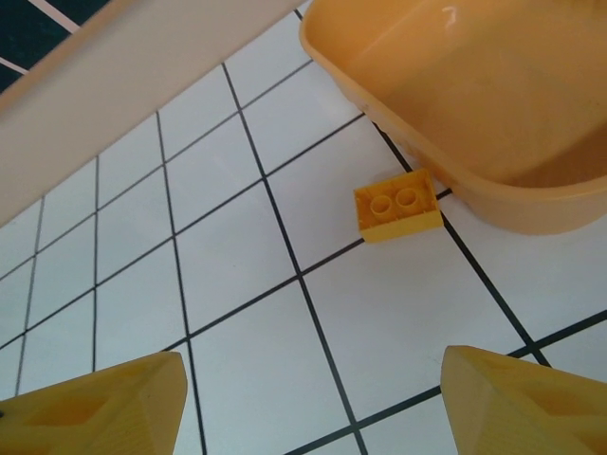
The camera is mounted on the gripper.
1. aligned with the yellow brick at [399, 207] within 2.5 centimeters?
No
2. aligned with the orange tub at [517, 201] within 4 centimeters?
No
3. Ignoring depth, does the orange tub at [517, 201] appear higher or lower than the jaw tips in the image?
Higher
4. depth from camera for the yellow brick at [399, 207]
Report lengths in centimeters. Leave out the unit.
22.4
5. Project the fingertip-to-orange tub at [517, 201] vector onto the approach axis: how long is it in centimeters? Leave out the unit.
7.8
